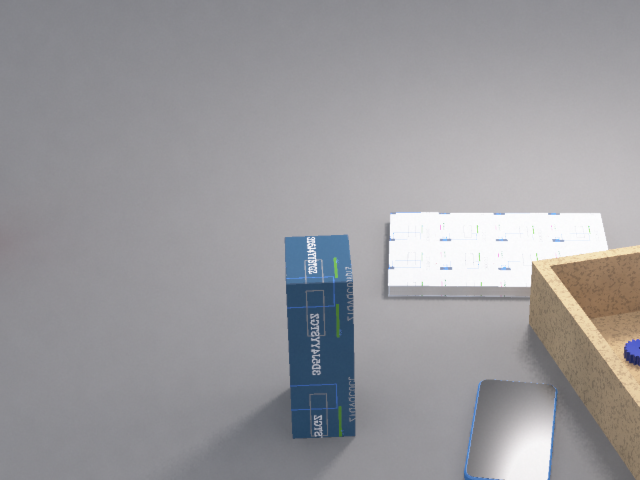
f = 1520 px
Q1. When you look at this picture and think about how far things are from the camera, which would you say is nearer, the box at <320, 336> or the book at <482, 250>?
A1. The closer one is the box.

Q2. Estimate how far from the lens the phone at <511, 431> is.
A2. That's 1.41 m.

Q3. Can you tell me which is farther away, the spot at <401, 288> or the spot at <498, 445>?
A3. Looks like the spot at <401, 288>.

